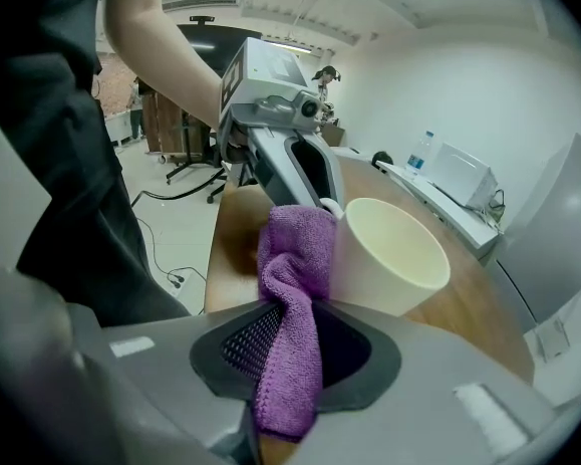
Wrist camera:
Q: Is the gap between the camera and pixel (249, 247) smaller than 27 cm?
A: yep
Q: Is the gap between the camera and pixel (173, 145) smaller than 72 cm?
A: nope
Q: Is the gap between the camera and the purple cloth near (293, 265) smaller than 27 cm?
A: yep
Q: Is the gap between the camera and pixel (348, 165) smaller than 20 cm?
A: nope
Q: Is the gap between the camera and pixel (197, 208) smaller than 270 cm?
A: yep
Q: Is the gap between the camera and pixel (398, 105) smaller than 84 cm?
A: nope
